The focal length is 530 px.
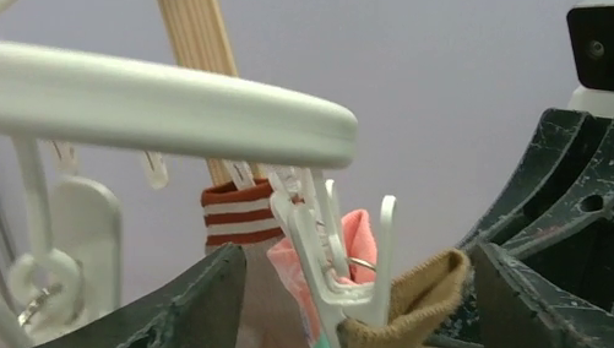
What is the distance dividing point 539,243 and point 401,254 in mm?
514

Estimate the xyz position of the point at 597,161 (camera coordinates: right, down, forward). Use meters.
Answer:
(0.110, -0.005, 0.190)

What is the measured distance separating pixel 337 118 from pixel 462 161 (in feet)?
1.887

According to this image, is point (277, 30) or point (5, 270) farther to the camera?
point (5, 270)

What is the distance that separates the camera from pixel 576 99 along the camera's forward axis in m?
0.236

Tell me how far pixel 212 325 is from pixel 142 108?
2.14 inches

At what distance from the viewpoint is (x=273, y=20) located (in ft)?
2.029

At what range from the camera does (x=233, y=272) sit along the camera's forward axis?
0.133 m

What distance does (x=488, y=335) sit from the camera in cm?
12.4

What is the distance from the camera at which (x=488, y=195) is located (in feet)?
2.130

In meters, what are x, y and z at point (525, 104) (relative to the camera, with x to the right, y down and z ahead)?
(0.263, -0.084, 0.618)

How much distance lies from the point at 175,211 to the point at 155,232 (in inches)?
1.62

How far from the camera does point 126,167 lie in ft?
2.235

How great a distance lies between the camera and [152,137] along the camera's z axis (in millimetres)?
84

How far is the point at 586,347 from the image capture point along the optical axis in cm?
7.3

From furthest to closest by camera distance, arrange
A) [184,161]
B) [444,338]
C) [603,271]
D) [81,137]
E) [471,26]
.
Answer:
[184,161]
[471,26]
[603,271]
[444,338]
[81,137]

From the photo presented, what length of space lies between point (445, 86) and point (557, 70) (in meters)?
0.134

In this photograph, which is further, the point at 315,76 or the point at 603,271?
the point at 315,76

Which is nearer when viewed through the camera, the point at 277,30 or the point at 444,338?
the point at 444,338

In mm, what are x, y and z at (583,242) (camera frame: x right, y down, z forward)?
(100, 25, 182)

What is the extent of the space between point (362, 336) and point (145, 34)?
0.578 meters

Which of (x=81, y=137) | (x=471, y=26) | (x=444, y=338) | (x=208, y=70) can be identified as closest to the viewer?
(x=81, y=137)

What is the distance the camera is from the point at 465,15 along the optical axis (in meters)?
0.598
